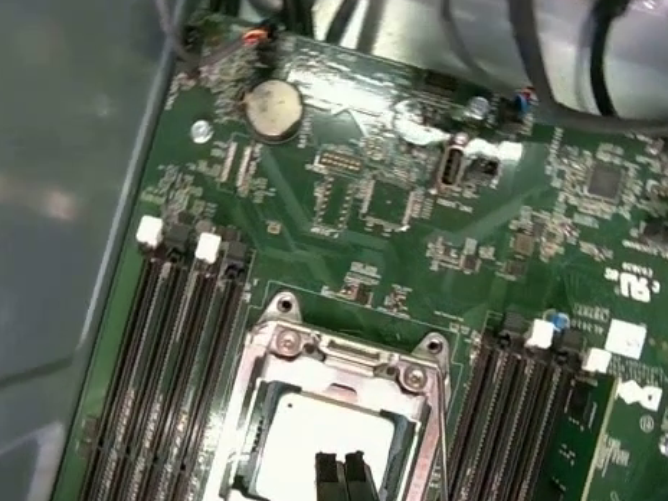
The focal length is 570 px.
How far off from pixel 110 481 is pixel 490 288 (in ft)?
0.52

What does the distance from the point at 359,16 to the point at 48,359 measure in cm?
17.3

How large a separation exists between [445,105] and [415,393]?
4.18 inches

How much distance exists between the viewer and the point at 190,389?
20.4cm

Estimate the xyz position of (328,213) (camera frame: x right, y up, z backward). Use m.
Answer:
(-0.002, 0.013, -0.212)

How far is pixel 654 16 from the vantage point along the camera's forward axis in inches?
9.29

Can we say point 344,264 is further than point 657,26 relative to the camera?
No

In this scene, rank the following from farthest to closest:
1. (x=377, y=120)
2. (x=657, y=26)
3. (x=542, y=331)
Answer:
1. (x=657, y=26)
2. (x=377, y=120)
3. (x=542, y=331)

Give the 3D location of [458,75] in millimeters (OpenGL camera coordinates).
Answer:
(48, 67, -226)

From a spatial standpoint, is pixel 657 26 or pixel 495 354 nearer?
pixel 495 354

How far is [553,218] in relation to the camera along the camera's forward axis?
0.21 metres

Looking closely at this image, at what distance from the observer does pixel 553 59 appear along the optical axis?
0.23m

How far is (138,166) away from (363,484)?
0.14m

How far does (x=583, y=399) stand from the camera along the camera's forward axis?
0.19 meters

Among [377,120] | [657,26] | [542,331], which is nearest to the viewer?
[542,331]

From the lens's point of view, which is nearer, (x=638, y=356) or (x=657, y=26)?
(x=638, y=356)

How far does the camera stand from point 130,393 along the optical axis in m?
0.20

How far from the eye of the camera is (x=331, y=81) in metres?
0.21

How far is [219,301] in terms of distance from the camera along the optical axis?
206 mm

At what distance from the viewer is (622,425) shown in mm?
210

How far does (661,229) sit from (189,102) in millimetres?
180

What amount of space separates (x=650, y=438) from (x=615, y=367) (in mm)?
29

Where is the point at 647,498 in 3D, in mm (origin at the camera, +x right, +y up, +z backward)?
(116, -92, -208)
